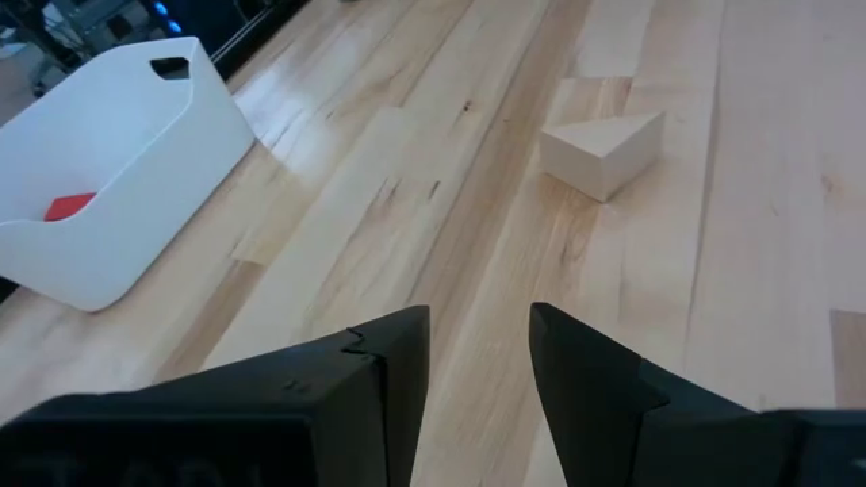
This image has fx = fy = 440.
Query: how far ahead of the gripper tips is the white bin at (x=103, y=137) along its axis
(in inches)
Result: It's 11.2 inches.
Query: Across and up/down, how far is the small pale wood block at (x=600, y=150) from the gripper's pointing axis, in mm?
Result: To center the small pale wood block at (x=600, y=150) on the tool axis, the gripper moves 63 millimeters right and 29 millimeters up.
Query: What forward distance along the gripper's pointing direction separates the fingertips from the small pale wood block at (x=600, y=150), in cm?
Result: The small pale wood block at (x=600, y=150) is 10.5 centimeters ahead.
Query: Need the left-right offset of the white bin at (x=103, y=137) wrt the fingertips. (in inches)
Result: Roughly 11.7 inches left.
